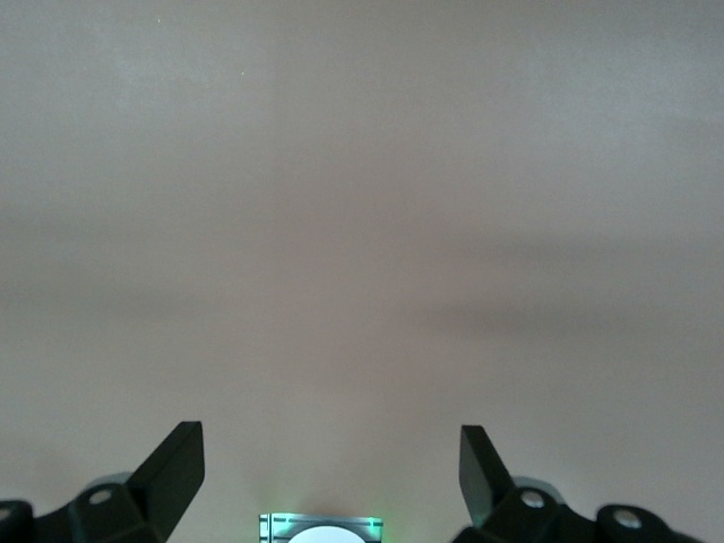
- At what distance from the camera does point (464, 45) appear? Answer in a sentence.
- In camera coordinates, point (464, 45) has a depth of 49.0 cm.
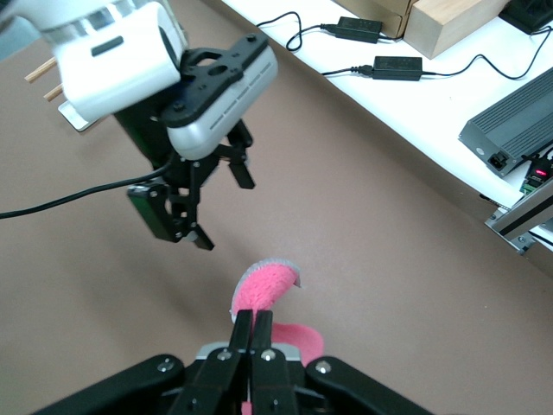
- At what distance from the camera does point (86, 83) appear? Answer in a sentence.
- In camera coordinates, point (86, 83) has a depth of 21.1 cm.
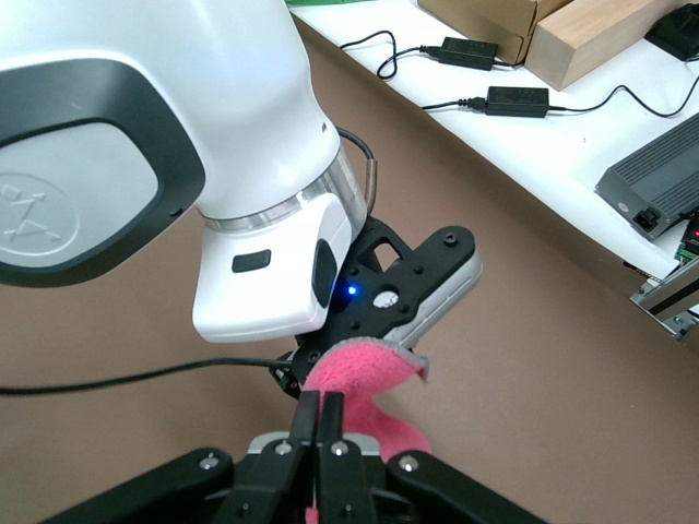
- At what distance from the camera does point (475, 205) appear? Answer in a sentence.
- In camera coordinates, point (475, 205) has a depth of 71.4 cm.
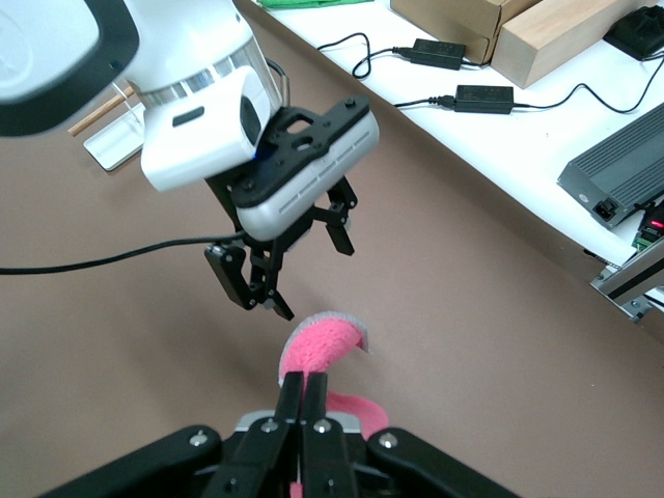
- At what distance from the camera does point (27, 323) appear? Answer in a sentence.
- In camera coordinates, point (27, 323) has a depth of 69.2 cm.
